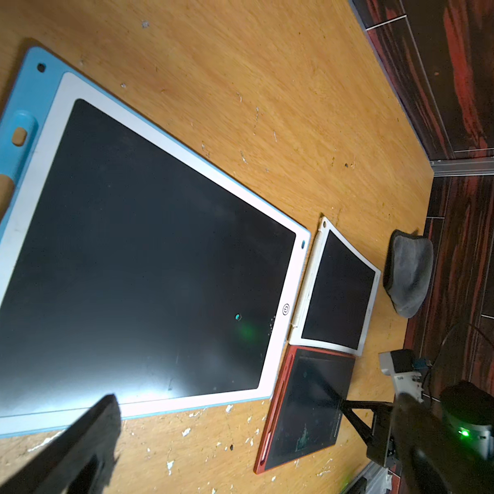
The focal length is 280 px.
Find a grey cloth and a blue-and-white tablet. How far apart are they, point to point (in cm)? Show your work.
Grey cloth: at (408, 274), depth ≈ 61.5 cm
Blue-and-white tablet: at (146, 256), depth ≈ 20.0 cm
Offset in the image plane ≈ 42.7 cm
Depth offset = 61.5 - 20.0 = 41.5 cm
Distance = √(offset in the image plane² + depth offset²) = √(42.7² + 41.5²) = 59.5 cm
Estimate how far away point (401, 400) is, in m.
0.090
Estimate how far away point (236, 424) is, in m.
0.296
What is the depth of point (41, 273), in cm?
15.7
